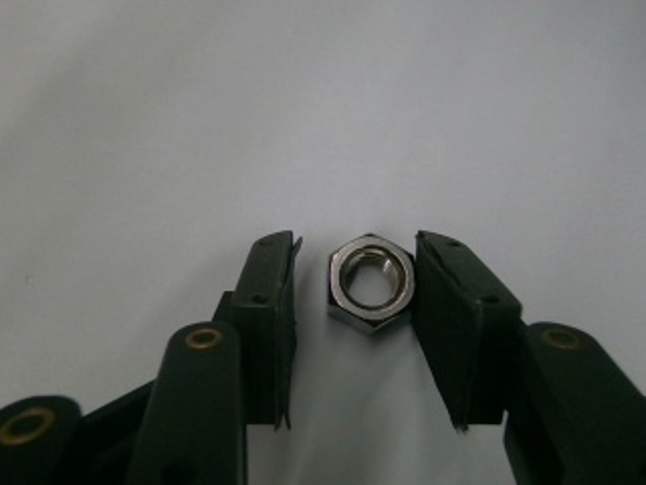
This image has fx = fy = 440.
Planning a pinch grasp on the nut: how wide is it, in metres? Reply in plain English. -> Something like 0.017 m.
